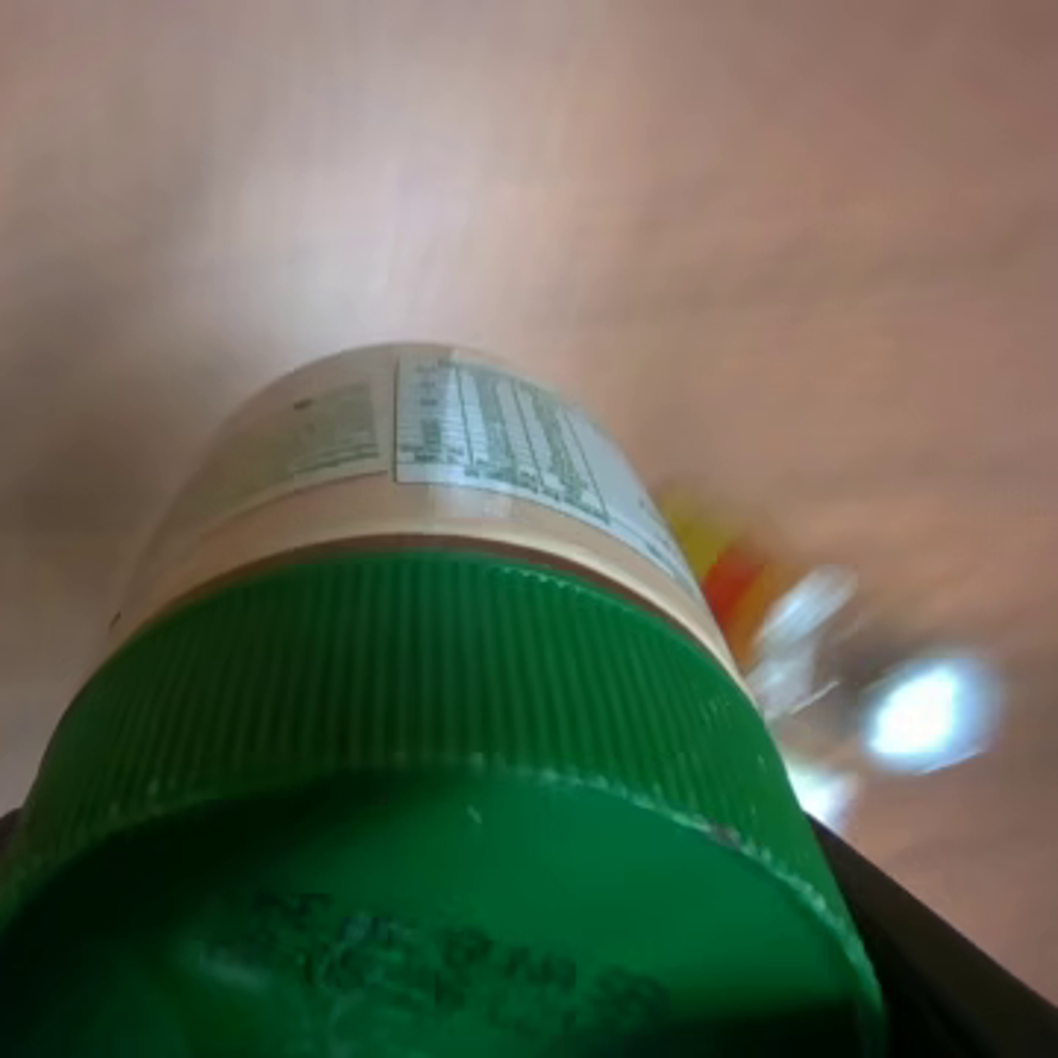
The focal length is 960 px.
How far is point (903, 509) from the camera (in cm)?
40.3
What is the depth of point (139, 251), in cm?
33.0
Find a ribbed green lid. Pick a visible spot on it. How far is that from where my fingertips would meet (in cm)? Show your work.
Where the fingertips would meet: at (380, 869), depth ≈ 9.5 cm
Ribbed green lid: at (418, 833), depth ≈ 5.8 cm
Forward = object depth − fingertip depth = 5.8 − 9.5 = -3.7 cm
Right of the fingertips ≈ 0.3 cm
Down from the fingertips ≈ -1.6 cm
Distance = √(forward² + right² + down²) = √((-3.7)² + 0.3² + (-1.6)²) = 4.0 cm
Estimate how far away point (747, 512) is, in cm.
39.1
